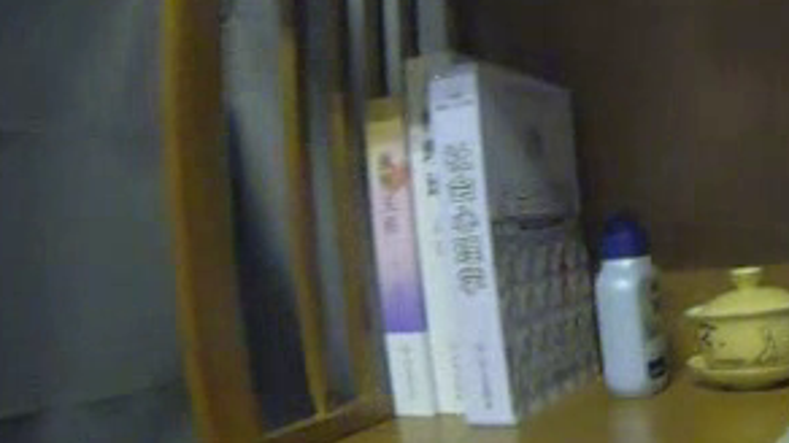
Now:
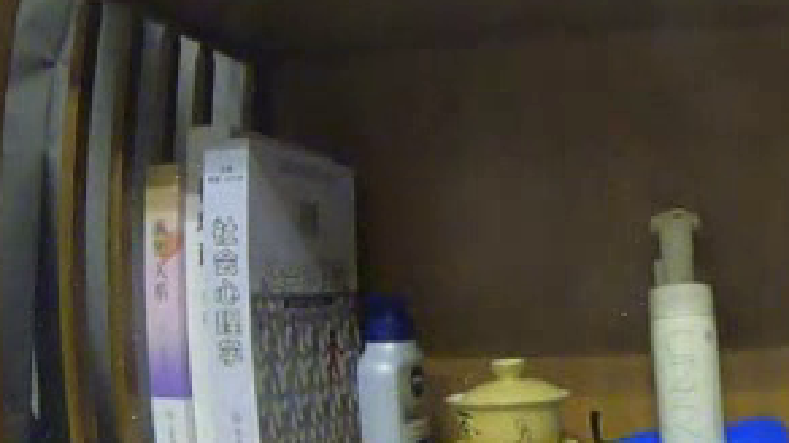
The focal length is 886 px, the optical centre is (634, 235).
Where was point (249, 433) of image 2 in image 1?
[494, 361]
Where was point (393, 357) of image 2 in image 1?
[630, 274]
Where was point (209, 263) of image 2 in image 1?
[442, 191]
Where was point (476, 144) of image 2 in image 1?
[692, 58]
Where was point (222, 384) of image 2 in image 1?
[463, 314]
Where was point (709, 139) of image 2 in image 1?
out of view
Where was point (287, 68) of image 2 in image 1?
out of view
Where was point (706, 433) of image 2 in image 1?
out of view
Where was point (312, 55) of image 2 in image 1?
out of view
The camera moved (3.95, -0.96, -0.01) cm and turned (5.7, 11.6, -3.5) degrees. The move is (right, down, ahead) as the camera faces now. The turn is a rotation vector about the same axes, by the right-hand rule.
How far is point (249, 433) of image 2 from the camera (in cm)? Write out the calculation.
In image 1: (494, 361)
Lens distortion: too large to triangulate
Depth by eye: about 49.6 cm
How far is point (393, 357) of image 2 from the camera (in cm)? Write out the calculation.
In image 1: (630, 274)
Lens distortion: too large to triangulate
Depth by eye: about 56.9 cm
